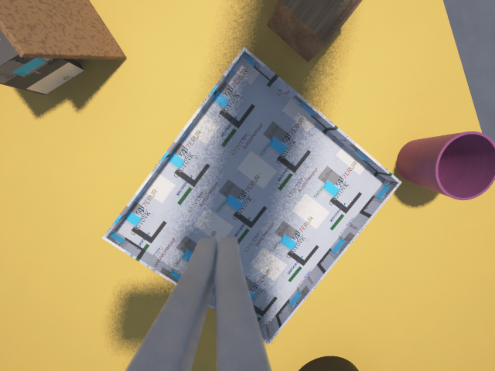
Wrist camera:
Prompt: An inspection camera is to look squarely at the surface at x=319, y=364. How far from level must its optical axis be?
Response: about 6 degrees

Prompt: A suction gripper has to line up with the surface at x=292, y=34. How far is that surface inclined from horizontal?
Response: about 90 degrees

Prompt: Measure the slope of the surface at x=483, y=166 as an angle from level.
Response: about 84 degrees

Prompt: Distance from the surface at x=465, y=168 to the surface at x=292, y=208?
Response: about 16.3 centimeters

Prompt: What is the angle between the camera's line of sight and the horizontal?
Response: about 79 degrees

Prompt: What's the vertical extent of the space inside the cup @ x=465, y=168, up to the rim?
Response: about 5.7 centimeters

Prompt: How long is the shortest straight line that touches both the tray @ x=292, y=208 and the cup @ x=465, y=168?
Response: about 1.1 centimeters

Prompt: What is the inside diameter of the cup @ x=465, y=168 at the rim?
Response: about 5.3 centimeters

